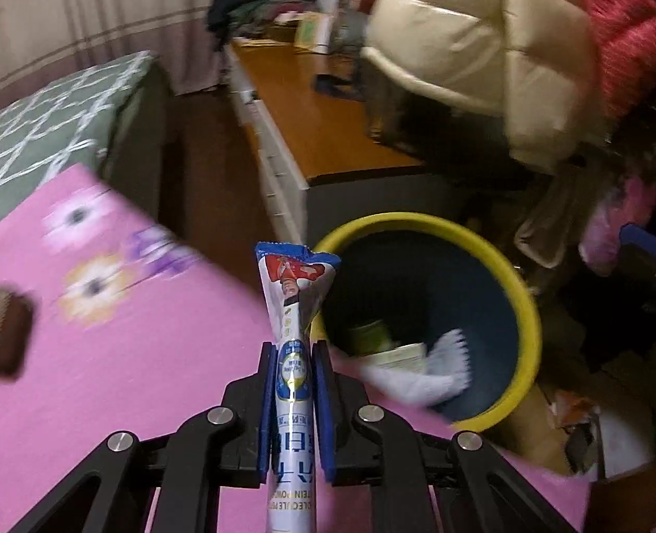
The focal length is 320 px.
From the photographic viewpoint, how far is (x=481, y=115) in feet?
1.22

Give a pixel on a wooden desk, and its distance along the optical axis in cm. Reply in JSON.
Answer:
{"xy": [318, 125], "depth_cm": 73.3}

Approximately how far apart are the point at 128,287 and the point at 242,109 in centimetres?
155.6

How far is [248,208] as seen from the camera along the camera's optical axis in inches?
56.02

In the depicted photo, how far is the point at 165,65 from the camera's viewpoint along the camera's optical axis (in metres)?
1.98

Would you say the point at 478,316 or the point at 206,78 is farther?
the point at 206,78

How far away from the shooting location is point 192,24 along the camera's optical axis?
1828 millimetres

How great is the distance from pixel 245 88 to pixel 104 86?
65.1 centimetres

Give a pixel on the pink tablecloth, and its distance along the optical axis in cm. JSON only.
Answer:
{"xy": [135, 350], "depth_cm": 16.5}

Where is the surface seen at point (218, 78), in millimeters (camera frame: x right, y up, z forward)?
(-864, 1583, 2244)

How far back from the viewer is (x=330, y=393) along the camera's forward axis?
0.284ft

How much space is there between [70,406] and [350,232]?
0.28 metres

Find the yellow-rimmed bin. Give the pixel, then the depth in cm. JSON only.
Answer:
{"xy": [525, 318], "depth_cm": 27.2}

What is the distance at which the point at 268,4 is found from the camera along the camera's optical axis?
1426 mm

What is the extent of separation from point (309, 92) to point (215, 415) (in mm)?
984

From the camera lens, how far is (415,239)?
35.0 centimetres

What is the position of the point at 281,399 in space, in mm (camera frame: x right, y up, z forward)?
(-13, -38, 86)

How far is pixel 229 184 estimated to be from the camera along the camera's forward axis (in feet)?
5.01

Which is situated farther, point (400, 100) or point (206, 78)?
point (206, 78)

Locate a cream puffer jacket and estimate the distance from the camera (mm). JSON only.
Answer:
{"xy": [475, 31], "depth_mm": 265}
